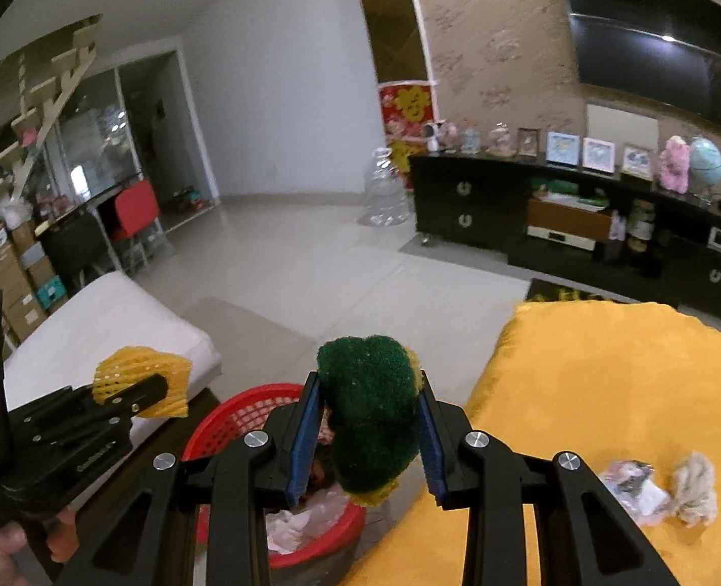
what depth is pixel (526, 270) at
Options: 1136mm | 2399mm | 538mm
1136mm
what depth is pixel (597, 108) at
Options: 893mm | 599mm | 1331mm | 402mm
893mm
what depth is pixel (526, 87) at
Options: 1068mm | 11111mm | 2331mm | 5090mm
1068mm
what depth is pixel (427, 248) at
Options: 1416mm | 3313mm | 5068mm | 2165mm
1416mm
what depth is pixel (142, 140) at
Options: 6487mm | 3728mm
3728mm
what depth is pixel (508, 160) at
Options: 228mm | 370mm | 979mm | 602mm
979mm
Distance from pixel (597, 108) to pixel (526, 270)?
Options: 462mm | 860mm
860mm
